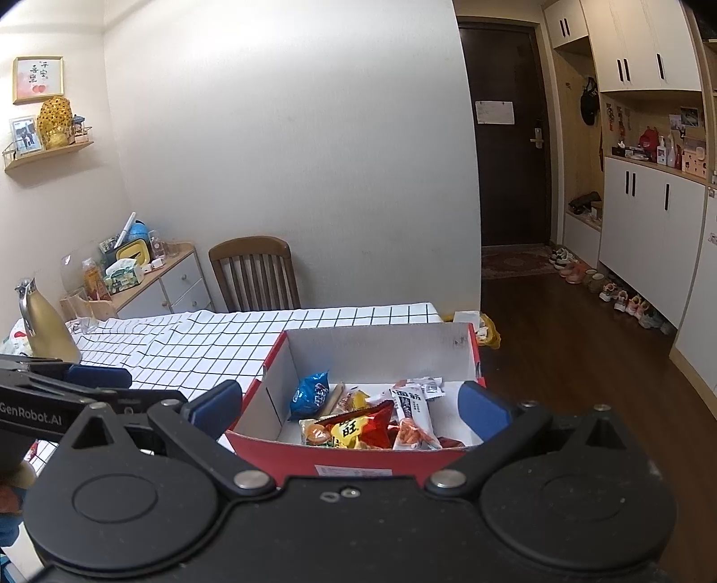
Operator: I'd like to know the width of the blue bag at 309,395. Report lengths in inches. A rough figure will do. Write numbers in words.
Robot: two inches
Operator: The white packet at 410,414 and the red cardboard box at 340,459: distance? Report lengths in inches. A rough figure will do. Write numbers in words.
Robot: four inches
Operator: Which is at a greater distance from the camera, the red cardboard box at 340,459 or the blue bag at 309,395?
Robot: the blue bag
